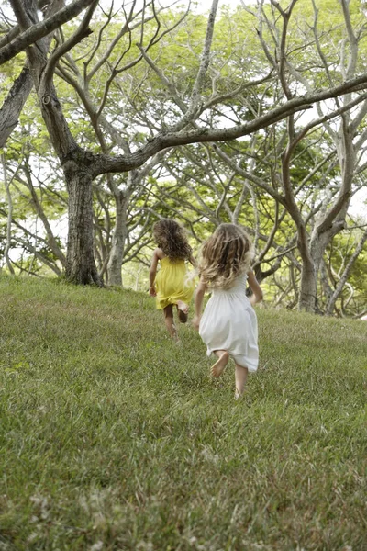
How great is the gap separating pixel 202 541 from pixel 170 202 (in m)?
24.7

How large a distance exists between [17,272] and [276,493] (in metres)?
31.9

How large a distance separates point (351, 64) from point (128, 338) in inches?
366

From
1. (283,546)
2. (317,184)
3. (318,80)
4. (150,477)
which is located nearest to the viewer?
(283,546)

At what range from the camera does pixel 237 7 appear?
17.5m

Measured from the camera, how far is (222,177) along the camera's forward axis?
24547mm

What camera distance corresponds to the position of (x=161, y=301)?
7797 mm

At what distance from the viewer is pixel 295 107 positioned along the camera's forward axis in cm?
906

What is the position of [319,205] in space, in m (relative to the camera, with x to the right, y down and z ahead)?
(4.92, -2.54, 20.55)

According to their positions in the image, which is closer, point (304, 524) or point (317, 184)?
point (304, 524)

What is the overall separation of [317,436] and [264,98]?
17342mm

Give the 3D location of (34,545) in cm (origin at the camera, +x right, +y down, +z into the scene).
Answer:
(-58, 105, 222)

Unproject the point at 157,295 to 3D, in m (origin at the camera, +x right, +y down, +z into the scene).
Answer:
(-0.36, 0.27, 7.91)

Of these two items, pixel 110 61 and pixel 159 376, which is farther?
pixel 110 61

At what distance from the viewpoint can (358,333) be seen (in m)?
10.9

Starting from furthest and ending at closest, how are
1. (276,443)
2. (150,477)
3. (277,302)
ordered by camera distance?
(277,302)
(276,443)
(150,477)

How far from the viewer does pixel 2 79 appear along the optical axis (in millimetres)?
15789

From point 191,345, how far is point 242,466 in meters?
4.11

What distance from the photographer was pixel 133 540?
2.28 m

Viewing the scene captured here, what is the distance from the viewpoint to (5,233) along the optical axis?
28.6 m

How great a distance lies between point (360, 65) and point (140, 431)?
1677 centimetres

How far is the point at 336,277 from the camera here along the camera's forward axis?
1172 inches

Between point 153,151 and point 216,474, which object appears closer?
point 216,474
